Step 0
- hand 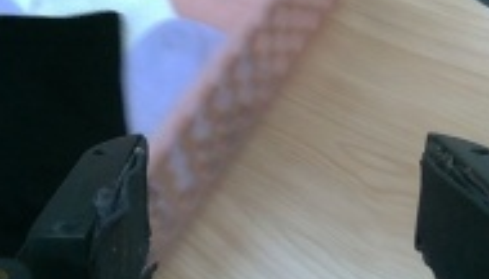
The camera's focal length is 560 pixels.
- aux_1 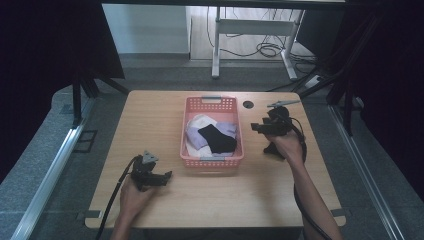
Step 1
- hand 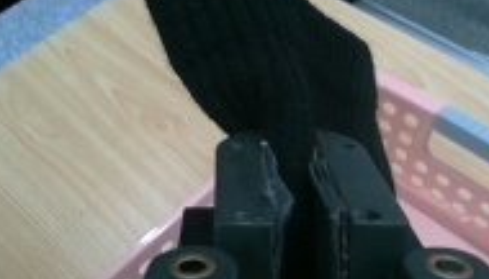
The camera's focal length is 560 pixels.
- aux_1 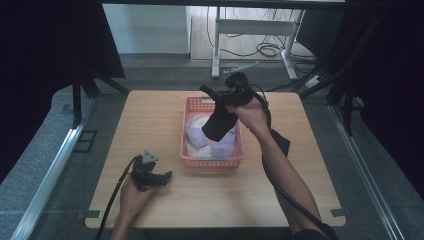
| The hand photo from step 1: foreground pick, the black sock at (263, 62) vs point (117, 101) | the black sock at (263, 62) |
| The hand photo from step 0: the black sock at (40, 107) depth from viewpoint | 10.4 inches |
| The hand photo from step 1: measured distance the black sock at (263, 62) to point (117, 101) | 14.6 inches |
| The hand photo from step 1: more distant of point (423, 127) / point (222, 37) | point (423, 127) |
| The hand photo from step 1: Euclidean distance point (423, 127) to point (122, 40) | 11.4 inches |
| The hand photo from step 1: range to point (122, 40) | 19.9 inches |
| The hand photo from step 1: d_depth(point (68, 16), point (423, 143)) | 44.9 inches |
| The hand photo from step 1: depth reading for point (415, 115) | 13.0 inches |
